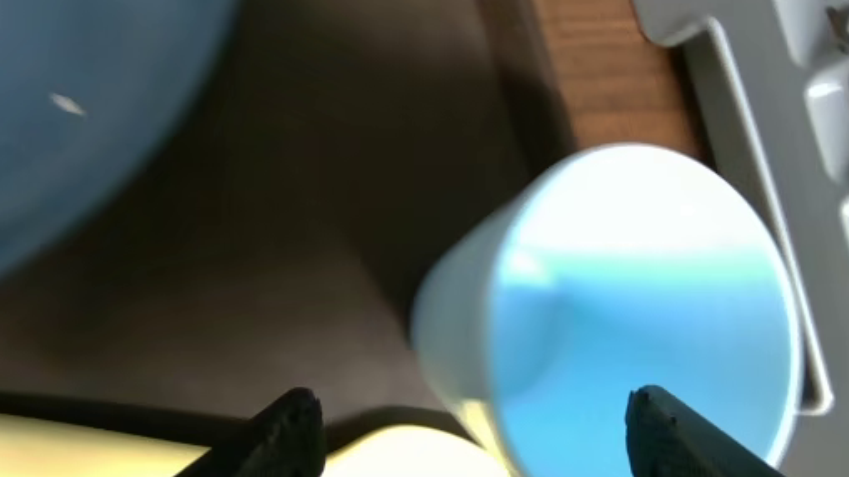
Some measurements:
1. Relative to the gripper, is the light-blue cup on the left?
no
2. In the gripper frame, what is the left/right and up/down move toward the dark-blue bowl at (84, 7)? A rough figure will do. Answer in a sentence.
Go 11cm to the left and 6cm up.
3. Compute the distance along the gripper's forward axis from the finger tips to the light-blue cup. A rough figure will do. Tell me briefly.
6cm along the approach axis.
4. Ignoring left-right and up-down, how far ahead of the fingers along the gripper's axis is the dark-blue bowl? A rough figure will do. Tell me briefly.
9cm or so.
